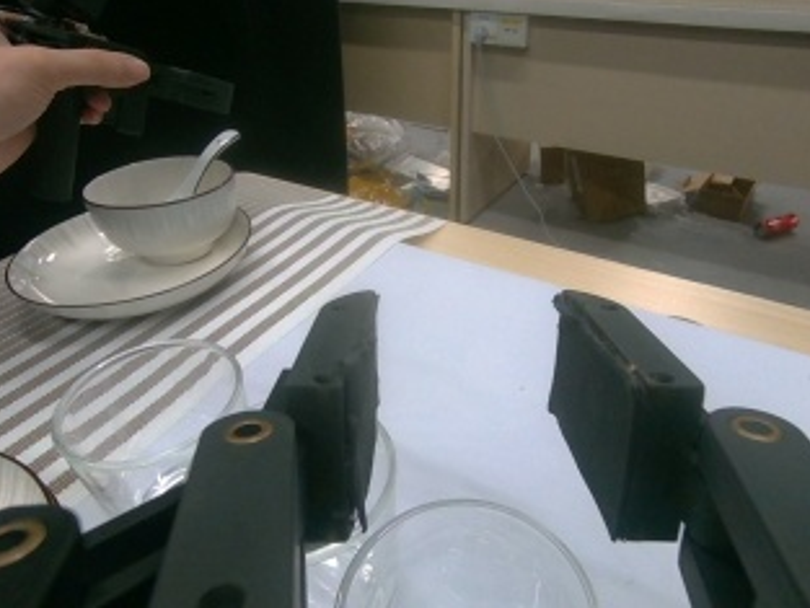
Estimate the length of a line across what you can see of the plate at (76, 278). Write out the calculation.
Physical size ~ 17.4 cm
Edge pixels: (8, 269), (236, 262)
Size in the image = sqrt((236 - 8)**2 + (269 - 262)**2) = 228 px
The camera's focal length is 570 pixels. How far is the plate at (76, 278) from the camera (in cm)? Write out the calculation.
Distance = focal length * physical size / size in the image = 570 * 17.4 / 228 = 43.5 cm
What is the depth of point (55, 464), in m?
0.306
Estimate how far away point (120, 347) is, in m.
0.388
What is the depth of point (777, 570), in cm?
4.8
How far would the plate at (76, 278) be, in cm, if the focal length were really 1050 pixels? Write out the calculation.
Distance = focal length * physical size / size in the image = 1050 * 17.4 / 228 = 80.1 cm
